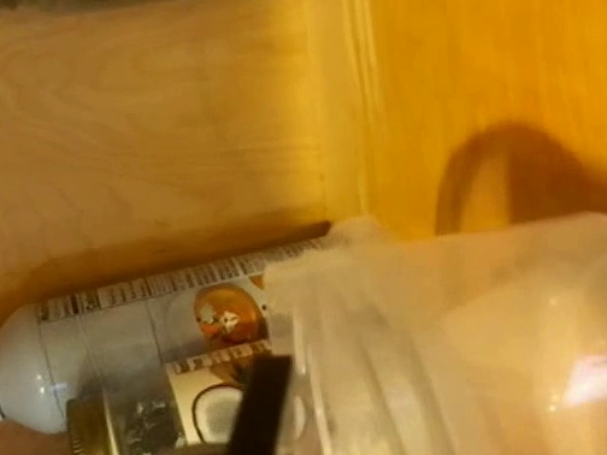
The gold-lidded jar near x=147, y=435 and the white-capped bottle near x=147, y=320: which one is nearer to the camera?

gold-lidded jar

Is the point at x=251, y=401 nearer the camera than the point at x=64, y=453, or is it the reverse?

point at x=251, y=401

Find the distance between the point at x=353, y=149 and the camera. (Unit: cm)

38.2

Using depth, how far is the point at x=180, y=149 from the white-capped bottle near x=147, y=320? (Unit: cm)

8.4

